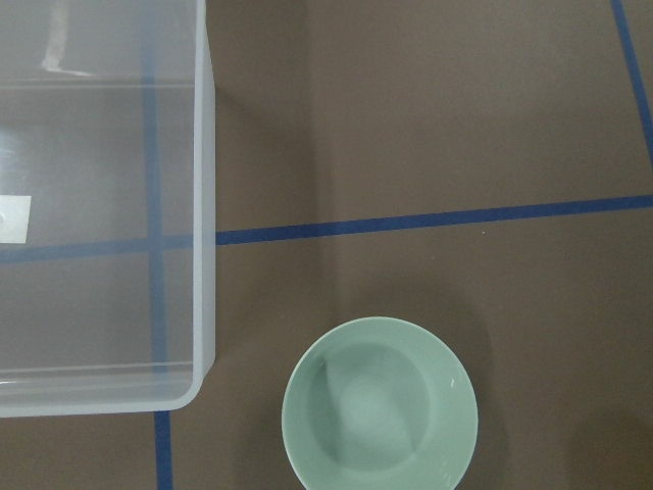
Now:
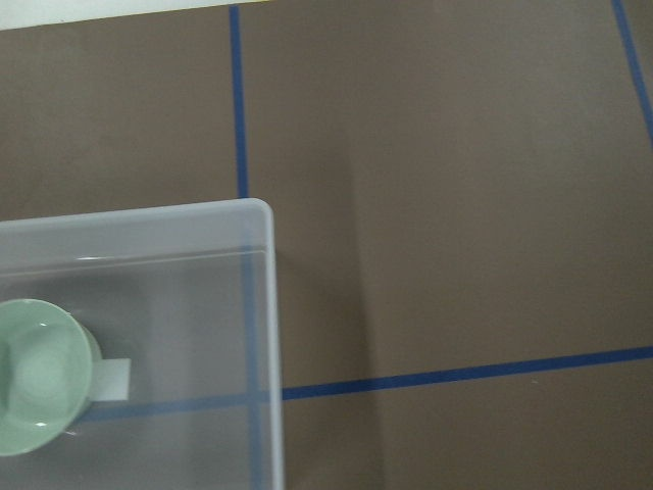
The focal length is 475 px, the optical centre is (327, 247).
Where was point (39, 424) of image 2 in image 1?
out of view
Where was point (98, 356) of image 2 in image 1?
out of view
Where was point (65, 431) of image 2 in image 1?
out of view
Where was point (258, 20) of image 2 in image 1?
out of view
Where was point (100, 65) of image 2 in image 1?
out of view
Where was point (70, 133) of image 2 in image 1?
out of view
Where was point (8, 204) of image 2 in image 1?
out of view
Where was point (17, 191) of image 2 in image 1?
out of view
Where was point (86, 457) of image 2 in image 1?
out of view
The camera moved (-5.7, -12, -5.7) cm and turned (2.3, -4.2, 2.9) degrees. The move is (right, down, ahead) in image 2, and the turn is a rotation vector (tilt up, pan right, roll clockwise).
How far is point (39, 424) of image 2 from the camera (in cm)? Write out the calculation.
Same point in image 1: out of view, so can't triangulate
Depth ≈ 39.2 cm
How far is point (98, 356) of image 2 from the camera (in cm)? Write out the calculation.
Same point in image 1: out of view, so can't triangulate
Depth ≈ 40.3 cm
